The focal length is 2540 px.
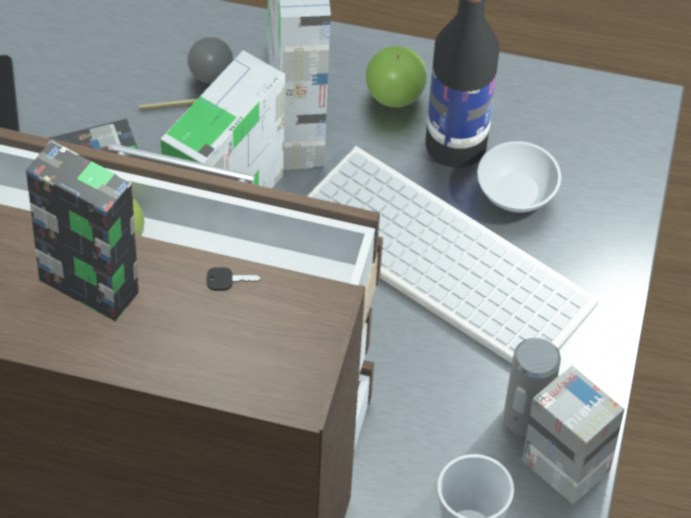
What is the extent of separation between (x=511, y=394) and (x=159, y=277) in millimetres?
523

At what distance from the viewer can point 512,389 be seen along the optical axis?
2.808 meters

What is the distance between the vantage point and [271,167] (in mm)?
3017

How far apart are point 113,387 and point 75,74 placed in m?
0.827

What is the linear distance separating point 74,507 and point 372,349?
463 millimetres

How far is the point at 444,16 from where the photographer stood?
410.4cm

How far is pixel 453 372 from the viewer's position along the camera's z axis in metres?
2.915

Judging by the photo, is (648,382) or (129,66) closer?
(129,66)

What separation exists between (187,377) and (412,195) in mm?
696

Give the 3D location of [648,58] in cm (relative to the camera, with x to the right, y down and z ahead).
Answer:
(48.5, -32.2, 406.9)

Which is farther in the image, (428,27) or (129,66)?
(428,27)

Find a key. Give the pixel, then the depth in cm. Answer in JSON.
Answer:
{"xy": [225, 279], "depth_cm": 246.4}

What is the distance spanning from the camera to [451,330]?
2948 mm

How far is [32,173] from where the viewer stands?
230.8cm

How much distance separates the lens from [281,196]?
8.319 feet

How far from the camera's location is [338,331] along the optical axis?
8.003 ft

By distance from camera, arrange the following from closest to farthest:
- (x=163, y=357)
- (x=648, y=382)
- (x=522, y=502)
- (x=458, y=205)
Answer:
(x=163, y=357) < (x=522, y=502) < (x=458, y=205) < (x=648, y=382)

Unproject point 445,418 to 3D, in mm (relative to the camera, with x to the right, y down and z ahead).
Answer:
(113, 181, 2881)
